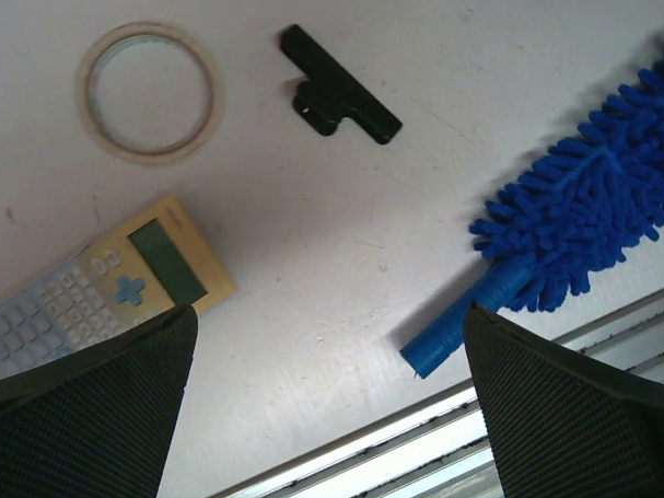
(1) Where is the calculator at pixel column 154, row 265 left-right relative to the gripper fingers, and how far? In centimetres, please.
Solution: left 11.5 centimeters
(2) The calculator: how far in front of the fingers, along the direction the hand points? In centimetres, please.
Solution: 9.6 centimeters
